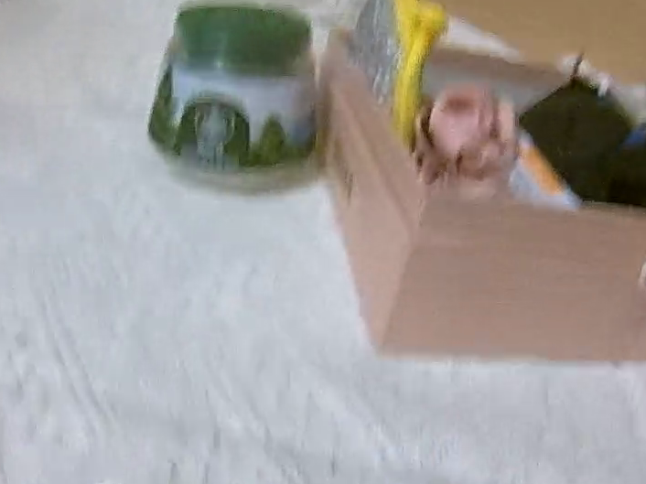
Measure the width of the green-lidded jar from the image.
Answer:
7.2 centimeters
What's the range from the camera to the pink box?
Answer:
22.4 centimeters
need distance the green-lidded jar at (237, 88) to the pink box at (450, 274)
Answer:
13.3 centimeters
